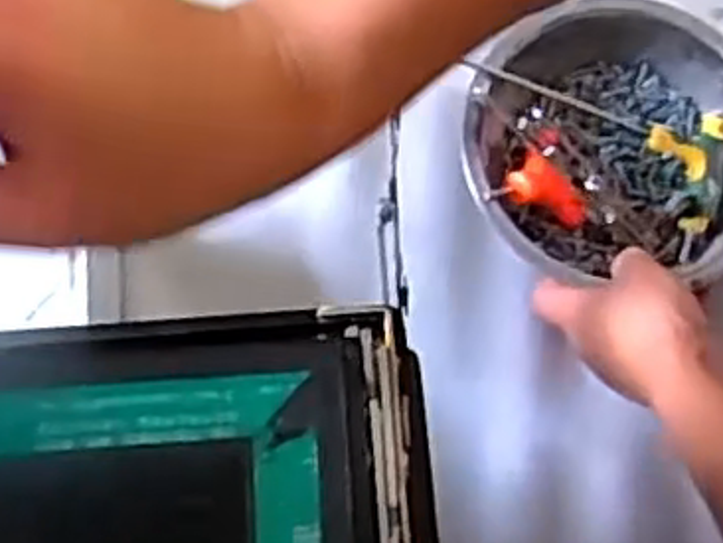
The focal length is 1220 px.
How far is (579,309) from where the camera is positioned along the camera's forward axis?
64.9 centimetres

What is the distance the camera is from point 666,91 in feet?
2.413

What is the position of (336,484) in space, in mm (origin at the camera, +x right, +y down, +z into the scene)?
(-8, 68, 392)

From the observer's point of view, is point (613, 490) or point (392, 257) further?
point (613, 490)

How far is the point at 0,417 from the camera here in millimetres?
395

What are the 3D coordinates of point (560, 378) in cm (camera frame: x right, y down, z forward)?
(11.4, 6.1, 69.6)

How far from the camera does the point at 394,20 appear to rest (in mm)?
311

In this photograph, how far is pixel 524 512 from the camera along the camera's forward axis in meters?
0.681

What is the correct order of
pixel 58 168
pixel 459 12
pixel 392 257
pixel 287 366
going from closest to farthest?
pixel 58 168, pixel 459 12, pixel 287 366, pixel 392 257

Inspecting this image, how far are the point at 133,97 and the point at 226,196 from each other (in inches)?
1.32

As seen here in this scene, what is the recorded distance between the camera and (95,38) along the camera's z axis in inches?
11.25

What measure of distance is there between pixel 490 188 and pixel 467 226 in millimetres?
30

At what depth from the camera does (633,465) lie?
2.220 feet

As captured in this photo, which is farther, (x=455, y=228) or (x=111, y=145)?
(x=455, y=228)

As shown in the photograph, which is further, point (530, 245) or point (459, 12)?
point (530, 245)

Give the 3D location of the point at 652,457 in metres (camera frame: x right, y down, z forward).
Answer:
(0.163, 0.103, 0.677)

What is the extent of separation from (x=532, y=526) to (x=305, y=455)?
1.047ft

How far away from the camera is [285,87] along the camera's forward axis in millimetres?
306

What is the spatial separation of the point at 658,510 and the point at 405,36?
1.428ft

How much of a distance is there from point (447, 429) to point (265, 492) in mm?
315

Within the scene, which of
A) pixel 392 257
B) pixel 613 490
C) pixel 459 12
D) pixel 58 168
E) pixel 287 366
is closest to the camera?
pixel 58 168

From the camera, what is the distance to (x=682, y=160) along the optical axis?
72.2 centimetres
